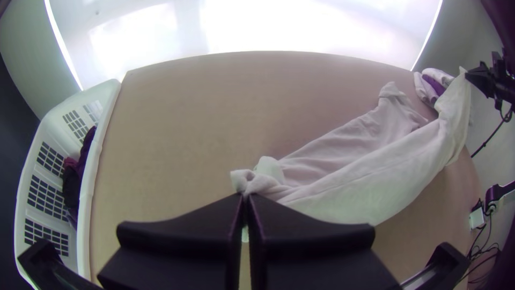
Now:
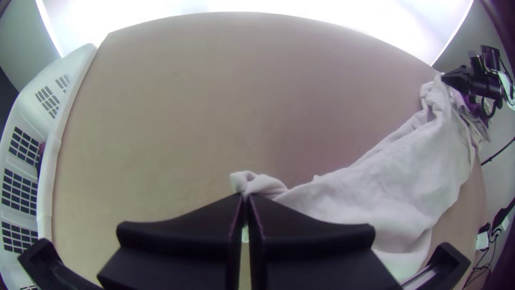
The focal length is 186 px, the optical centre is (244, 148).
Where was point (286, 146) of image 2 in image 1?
[250, 142]
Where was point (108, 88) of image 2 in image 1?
[136, 113]
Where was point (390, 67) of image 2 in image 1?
[350, 78]
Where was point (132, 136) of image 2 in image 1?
[156, 141]
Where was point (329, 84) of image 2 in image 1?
[285, 101]
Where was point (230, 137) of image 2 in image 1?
[216, 138]
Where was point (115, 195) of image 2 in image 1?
[146, 175]
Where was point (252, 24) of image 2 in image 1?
[234, 63]
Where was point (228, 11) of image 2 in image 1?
[216, 53]
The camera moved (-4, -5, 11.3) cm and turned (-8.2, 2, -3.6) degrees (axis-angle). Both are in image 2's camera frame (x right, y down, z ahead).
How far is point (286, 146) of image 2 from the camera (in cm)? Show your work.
Same point in image 1: (250, 142)
Lens distortion: small
Corrected for the turn = (250, 142) rotated by (8.2, -2, 3.6) degrees = (245, 115)
Disparity in x = 245 - 286 = -41 px
Pixels from centre = 245 - 244 = 1 px
Depth = (focal length * move right - pixels from centre * move ahead) / disparity = (186 * (-4) - 1 * 11.3) / (-41) = (-744 - 11.3) / (-41) = -755.3 / (-41) = 18.4 cm
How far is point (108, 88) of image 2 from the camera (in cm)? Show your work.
Same point in image 1: (136, 113)
Lens distortion: too large to triangulate
Estimated depth: about 19.4 cm
